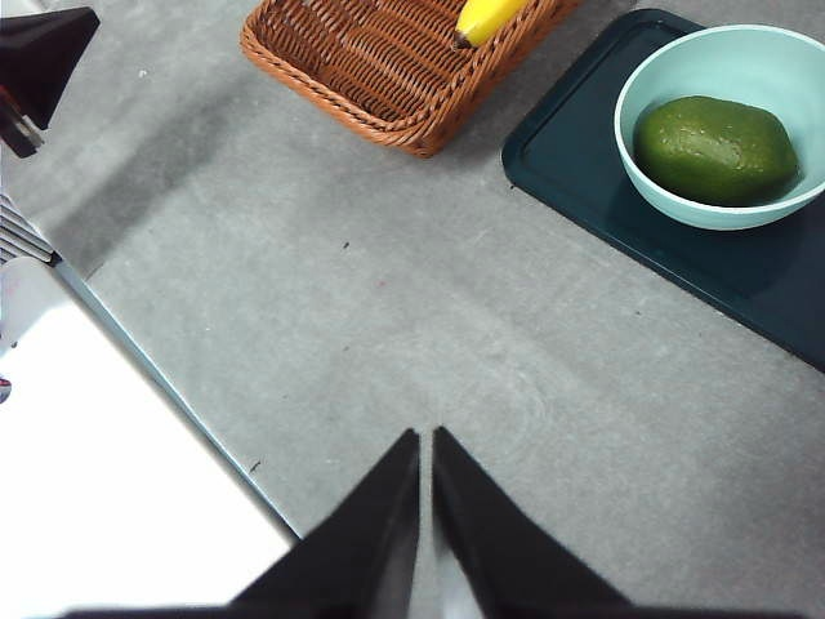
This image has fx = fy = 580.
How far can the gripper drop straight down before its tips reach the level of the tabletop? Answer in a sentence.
I'd estimate 216 millimetres.
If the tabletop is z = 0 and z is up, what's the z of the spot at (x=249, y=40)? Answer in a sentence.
It's 61 millimetres up.
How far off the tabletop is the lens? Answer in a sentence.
It's 337 millimetres up.
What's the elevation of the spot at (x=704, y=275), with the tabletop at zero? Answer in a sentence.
Its height is 0 millimetres.
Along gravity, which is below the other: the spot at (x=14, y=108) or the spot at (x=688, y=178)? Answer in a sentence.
It's the spot at (x=688, y=178).
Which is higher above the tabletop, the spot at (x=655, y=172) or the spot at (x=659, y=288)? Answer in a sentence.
It's the spot at (x=655, y=172).
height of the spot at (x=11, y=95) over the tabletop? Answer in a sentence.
Its height is 131 millimetres.
